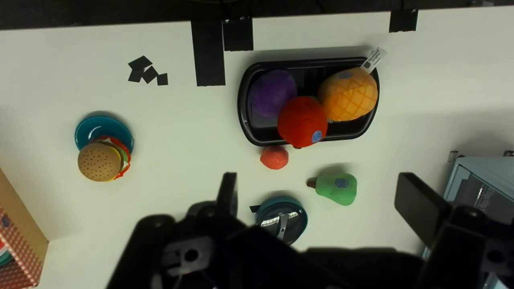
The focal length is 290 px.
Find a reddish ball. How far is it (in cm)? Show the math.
Position in the image: (302, 125)
Opposite edges: (292, 98), (309, 145)
Apparent size = sqrt((309 - 292)**2 + (145 - 98)**2) = 50 px
Actual size ~ 7.9 cm
Depth = focal length * actual size / apparent size = 290 * 7.9 / 50 = 45.8 cm
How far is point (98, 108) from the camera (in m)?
0.510
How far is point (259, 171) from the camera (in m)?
0.605
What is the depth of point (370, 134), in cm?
59.8
